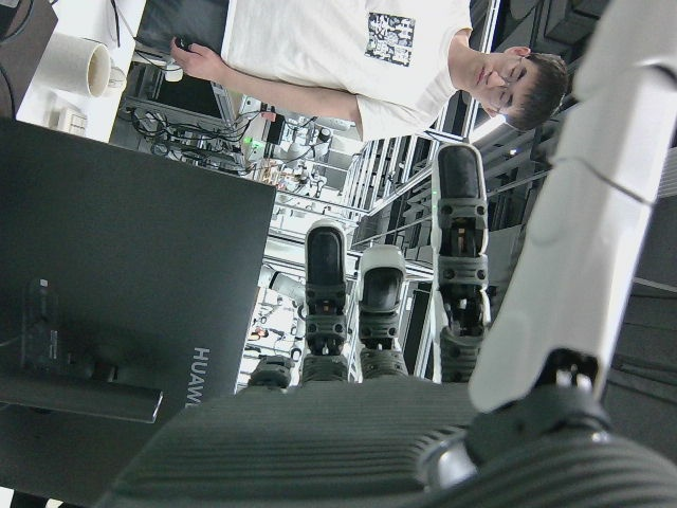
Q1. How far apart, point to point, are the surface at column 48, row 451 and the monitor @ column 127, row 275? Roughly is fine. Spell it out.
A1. Thirty-one centimetres.

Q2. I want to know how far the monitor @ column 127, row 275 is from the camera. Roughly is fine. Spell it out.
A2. Sixty-three centimetres.

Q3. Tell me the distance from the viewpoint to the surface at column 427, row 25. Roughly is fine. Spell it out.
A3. One hundred twenty-one centimetres.

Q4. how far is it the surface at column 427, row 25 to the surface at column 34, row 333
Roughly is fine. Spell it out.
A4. One hundred eight centimetres.

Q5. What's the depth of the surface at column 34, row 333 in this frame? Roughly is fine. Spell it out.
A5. Sixty-three centimetres.

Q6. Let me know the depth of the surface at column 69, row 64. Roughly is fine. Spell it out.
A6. Sixty-five centimetres.

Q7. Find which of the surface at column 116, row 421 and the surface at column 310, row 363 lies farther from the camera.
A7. The surface at column 116, row 421.

